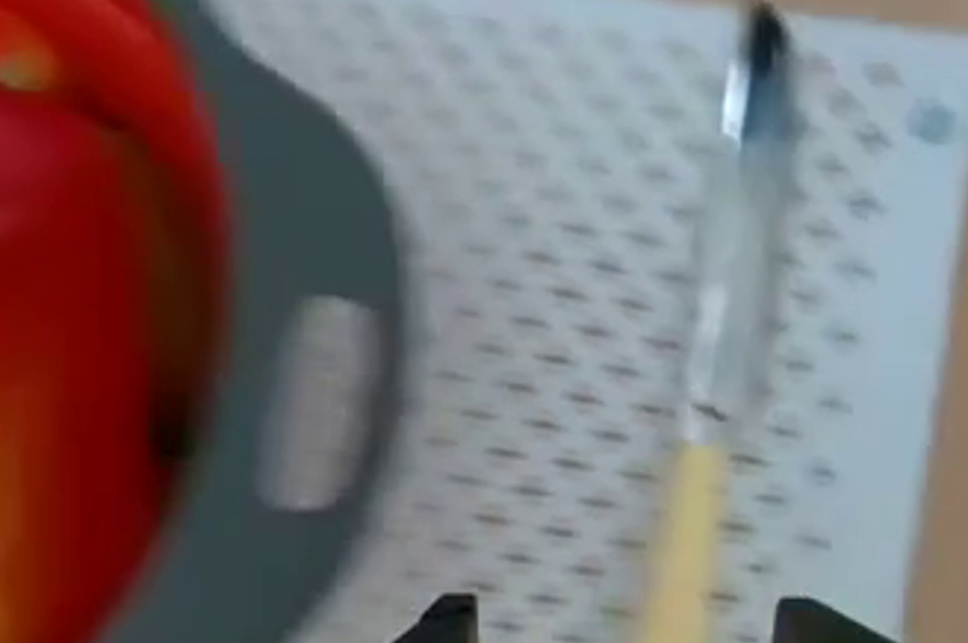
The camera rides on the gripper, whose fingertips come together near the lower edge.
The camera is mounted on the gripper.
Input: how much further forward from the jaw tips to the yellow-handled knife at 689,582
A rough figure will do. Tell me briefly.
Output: 9 centimeters along the approach axis.
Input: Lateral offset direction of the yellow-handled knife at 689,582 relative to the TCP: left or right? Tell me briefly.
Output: Right, I think.
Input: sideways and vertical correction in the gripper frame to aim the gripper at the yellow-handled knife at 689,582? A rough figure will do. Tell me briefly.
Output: Move 2 centimeters to the right and 4 centimeters down.
